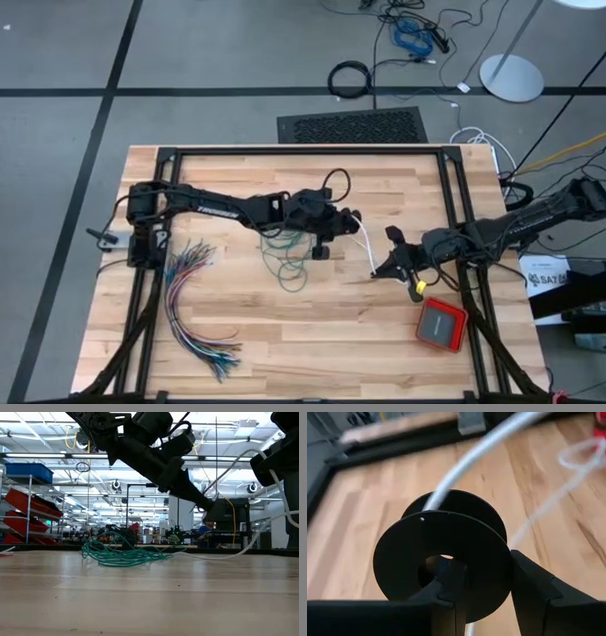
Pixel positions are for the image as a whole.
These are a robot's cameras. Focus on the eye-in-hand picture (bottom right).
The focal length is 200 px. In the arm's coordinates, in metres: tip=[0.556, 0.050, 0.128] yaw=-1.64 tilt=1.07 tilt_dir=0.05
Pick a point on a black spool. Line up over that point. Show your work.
Black spool: pixel (442, 561)
Where the gripper would land: (490, 561)
Error right in the picture ≈ -0.023 m
Error up in the picture ≈ -0.004 m
Picture right, in the arm's axes = (cos(yaw), sin(yaw)) = (cos(-1.64), sin(-1.64)) = (-0.069, -0.998)
Picture up, in the arm's axes = (-sin(yaw), cos(yaw)) = (0.998, -0.069)
Move = error right × picture right + error up × picture up = -0.023 × (-0.069, -0.998) + (-0.004) × (0.998, -0.069) = (-0.002, 0.023) m
New position = tip + move = (0.556, 0.050) + (-0.002, 0.023) = (0.554, 0.073) m
Distance to move = √((-0.002)² + 0.023²) = 0.023 m
Lined up before moving (within 0.02 m)? 0.023 ≥ 0.02, so no
